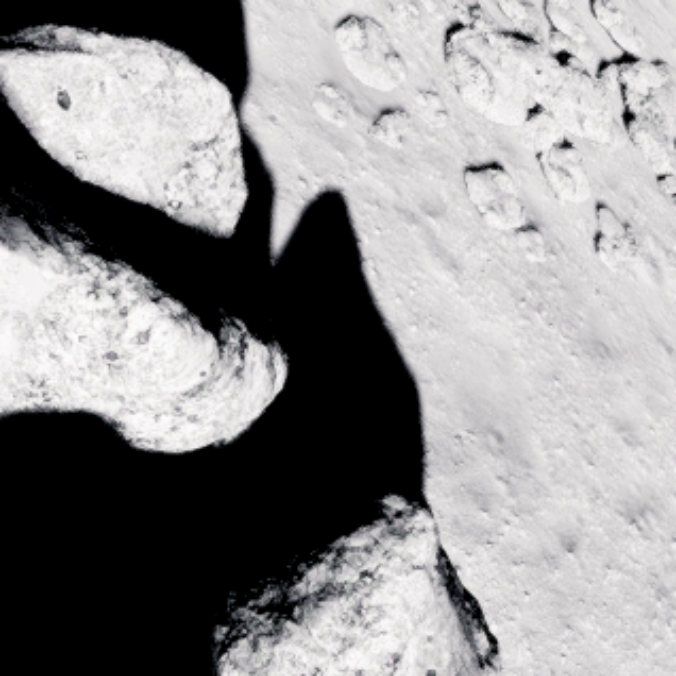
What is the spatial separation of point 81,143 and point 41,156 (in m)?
0.20

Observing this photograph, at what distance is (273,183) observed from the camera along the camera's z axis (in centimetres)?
694

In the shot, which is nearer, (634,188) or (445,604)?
(445,604)

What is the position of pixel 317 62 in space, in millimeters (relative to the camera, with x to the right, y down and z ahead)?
(-173, -3113, 7929)

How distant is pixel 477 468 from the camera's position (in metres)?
7.00

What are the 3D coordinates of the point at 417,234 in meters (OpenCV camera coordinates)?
(0.96, -1.18, 7.81)

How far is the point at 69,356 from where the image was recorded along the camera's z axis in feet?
10.9

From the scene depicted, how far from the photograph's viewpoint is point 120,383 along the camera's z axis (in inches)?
136

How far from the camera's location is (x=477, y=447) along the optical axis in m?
7.11

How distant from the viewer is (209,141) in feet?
13.4

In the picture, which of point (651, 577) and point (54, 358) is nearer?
point (54, 358)

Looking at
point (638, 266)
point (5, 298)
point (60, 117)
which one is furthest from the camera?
point (638, 266)

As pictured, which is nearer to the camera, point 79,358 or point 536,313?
point 79,358

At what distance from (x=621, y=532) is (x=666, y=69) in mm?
9746

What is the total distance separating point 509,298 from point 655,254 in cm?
406

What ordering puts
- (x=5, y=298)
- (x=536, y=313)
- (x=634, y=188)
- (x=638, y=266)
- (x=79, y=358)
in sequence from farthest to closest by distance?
(x=634, y=188), (x=638, y=266), (x=536, y=313), (x=79, y=358), (x=5, y=298)

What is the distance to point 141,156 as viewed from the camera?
12.6 ft

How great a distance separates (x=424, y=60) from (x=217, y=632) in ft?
25.4

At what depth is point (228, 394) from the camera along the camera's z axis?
3834 mm

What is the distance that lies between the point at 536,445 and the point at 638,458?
2.02 meters

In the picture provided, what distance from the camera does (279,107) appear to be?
7.36 meters

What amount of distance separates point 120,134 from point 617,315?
307 inches

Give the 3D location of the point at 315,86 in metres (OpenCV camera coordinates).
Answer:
(-0.19, -2.79, 7.77)
